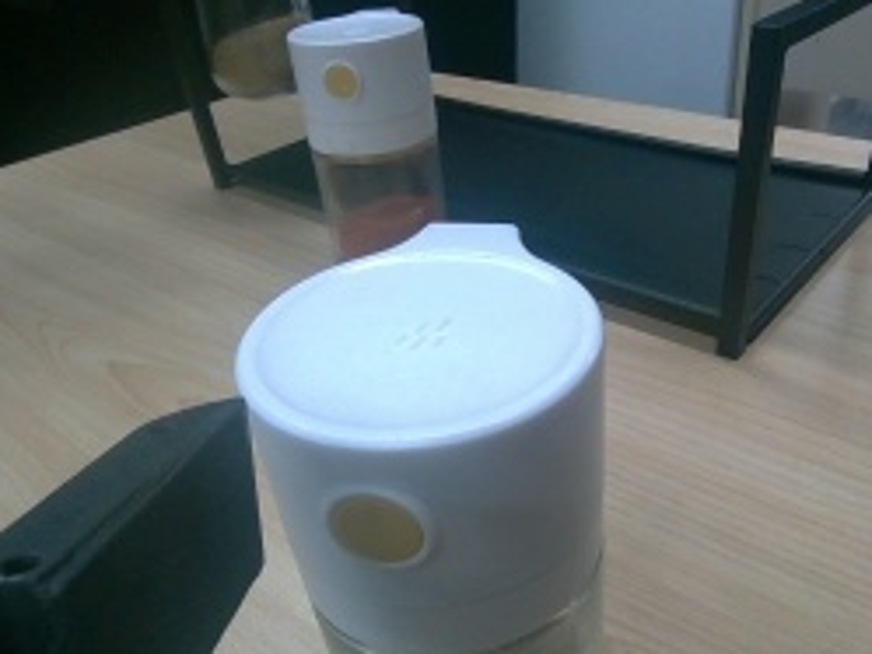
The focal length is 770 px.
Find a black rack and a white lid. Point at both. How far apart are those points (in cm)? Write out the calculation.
Black rack: at (695, 229), depth: about 44.7 cm
White lid: at (358, 54), depth: about 32.7 cm
Offset in the image plane: about 17.8 cm
Depth offset = 44.7 - 32.7 = 12.0 cm
Distance = sqrt(offset in the image plane^2 + depth offset^2) = sqrt(17.8^2 + 12.0^2) = 21.5 cm
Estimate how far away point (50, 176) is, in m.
0.631
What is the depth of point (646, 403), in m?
0.332
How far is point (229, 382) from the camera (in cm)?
36.1
